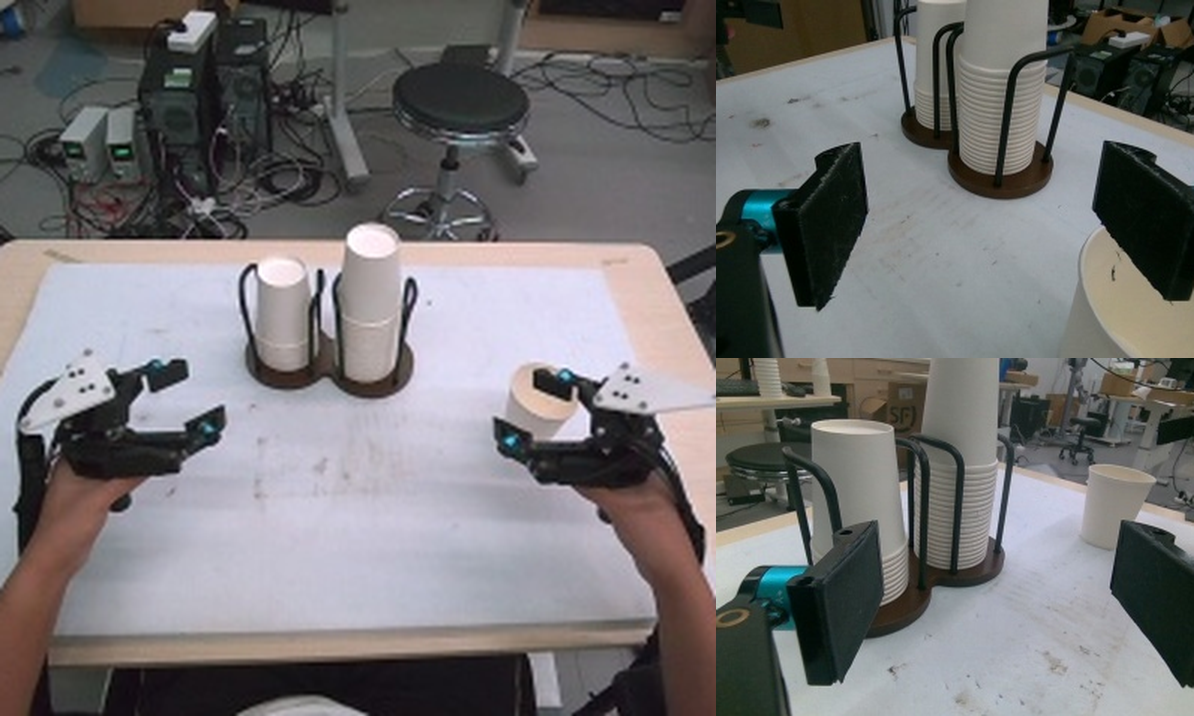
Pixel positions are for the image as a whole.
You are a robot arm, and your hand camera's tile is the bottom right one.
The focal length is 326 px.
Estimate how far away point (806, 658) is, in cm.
7.0
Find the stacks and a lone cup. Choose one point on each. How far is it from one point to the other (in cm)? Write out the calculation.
Stacks: at (857, 486), depth: about 21.2 cm
Lone cup: at (1115, 505), depth: about 37.4 cm
Difference across the image: about 24.2 cm
Depth difference = 37.4 - 21.2 = 16.2 cm
Total distance = sqrt(difference across the image^2 + depth difference^2) = sqrt(24.2^2 + 16.2^2) = 29.1 cm
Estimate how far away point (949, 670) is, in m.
0.221
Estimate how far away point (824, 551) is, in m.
0.226
